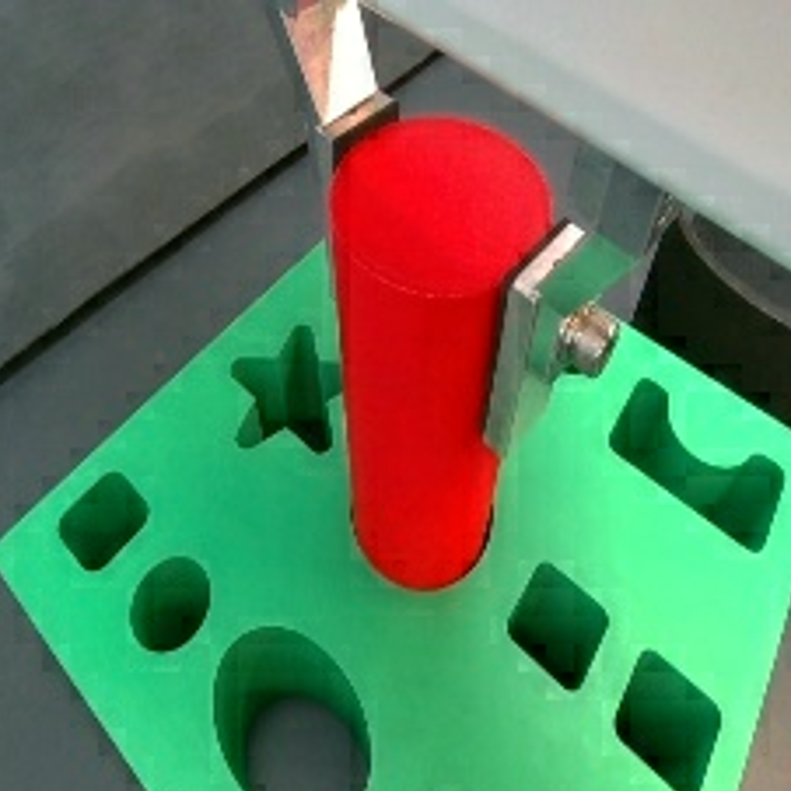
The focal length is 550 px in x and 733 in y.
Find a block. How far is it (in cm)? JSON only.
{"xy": [575, 715], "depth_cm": 16.8}
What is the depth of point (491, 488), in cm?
17.0
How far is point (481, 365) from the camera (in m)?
0.124
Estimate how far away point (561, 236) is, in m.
0.114
